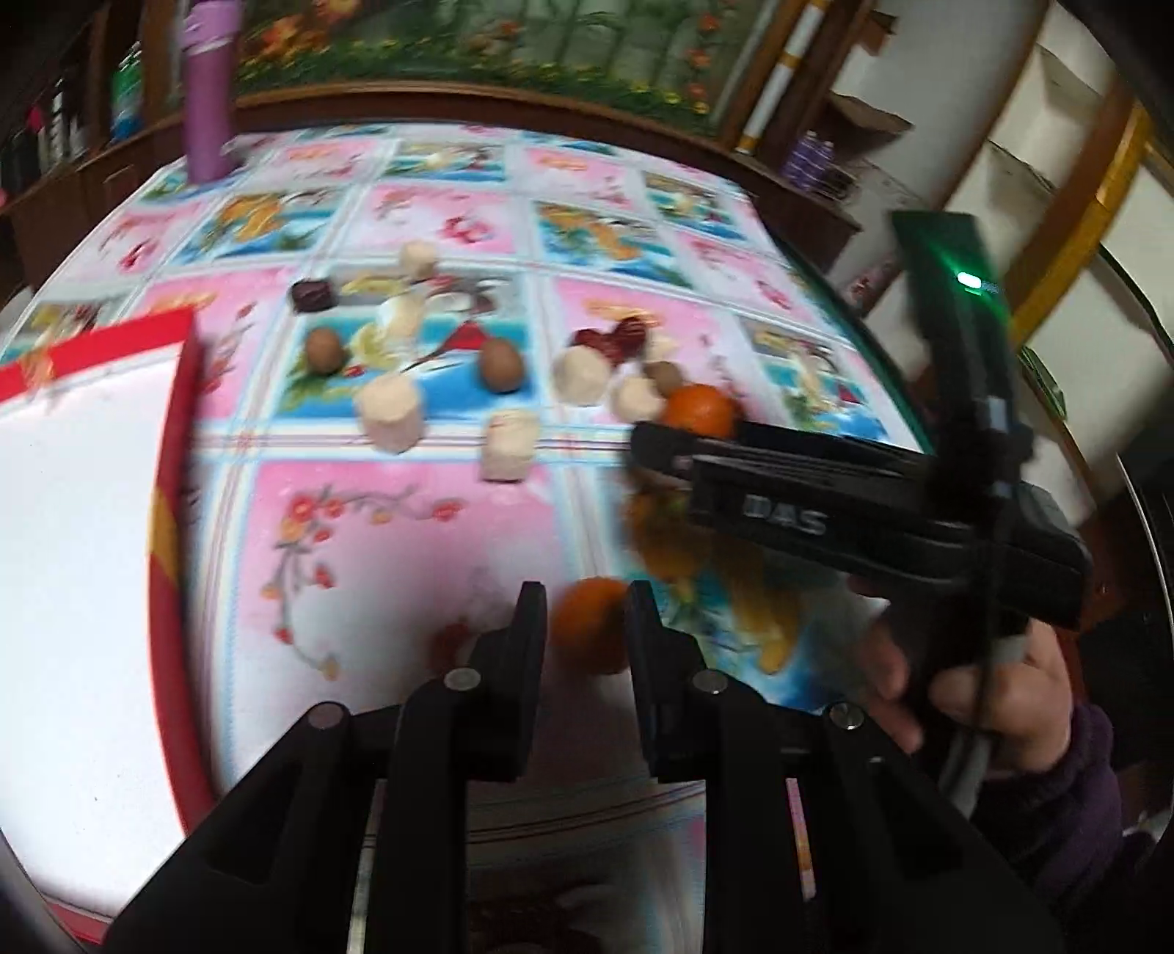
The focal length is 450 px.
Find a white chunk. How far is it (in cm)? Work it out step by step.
Pixel: (580, 369)
Edges: (554, 367), (607, 384)
Size in pixels = √((607 - 554)² + (384 - 367)²) = 56 px
Actual size ≈ 2.6 cm
Distance from the camera = focal length · actual size / size in pixels = 450 · 2.6 / 56 = 20.9 cm
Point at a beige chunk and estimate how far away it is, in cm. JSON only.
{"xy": [389, 405], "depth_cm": 15.3}
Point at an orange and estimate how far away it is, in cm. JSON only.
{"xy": [588, 614], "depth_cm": 13.3}
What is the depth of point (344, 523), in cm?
14.8
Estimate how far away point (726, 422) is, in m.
0.200
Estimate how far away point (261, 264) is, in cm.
21.1
